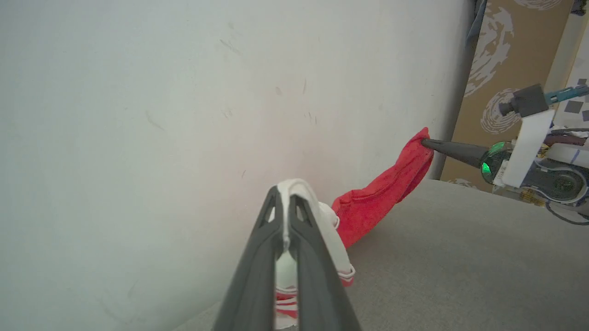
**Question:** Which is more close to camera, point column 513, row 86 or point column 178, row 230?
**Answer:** point column 178, row 230

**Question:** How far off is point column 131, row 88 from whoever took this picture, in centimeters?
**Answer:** 26

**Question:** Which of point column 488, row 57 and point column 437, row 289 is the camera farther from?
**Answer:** point column 488, row 57

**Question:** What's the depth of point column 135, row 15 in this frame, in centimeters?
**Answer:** 24

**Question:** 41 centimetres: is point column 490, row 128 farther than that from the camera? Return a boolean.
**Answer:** true

